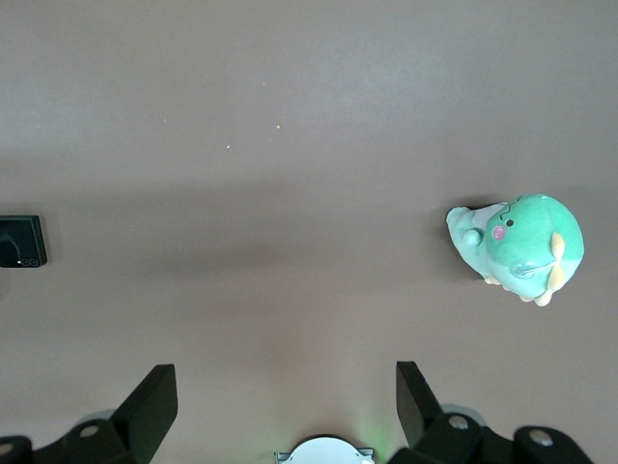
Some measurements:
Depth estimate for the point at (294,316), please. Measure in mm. 631 millimetres
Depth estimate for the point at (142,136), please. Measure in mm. 554 millimetres
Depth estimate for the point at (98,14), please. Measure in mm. 510 millimetres
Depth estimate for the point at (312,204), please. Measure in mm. 579 millimetres
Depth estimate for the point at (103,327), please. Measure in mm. 642 millimetres
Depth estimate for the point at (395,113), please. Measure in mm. 541 millimetres
